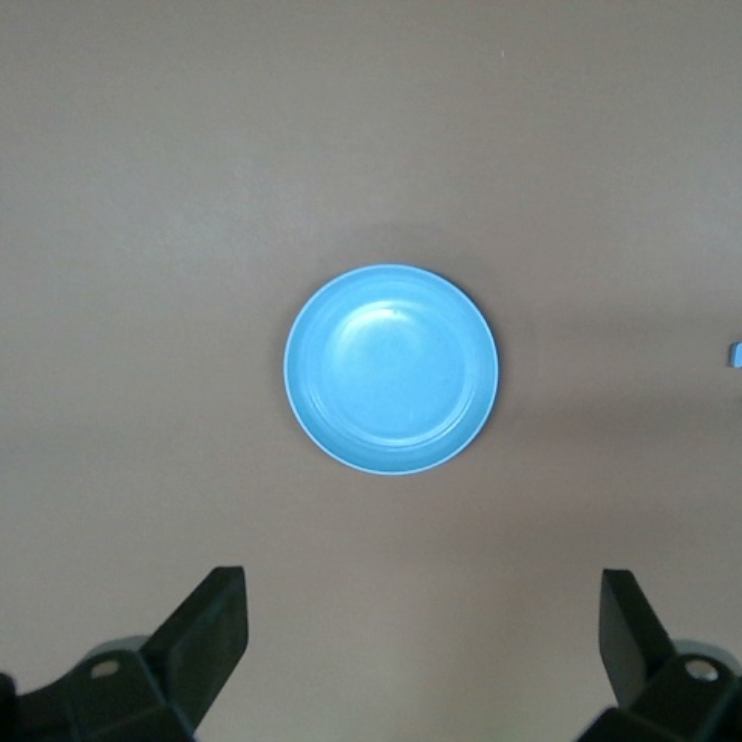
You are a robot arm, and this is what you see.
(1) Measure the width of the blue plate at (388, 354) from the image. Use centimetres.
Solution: Approximately 19.9 centimetres.
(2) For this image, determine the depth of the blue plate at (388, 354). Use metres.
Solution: Looks like 0.579 metres.
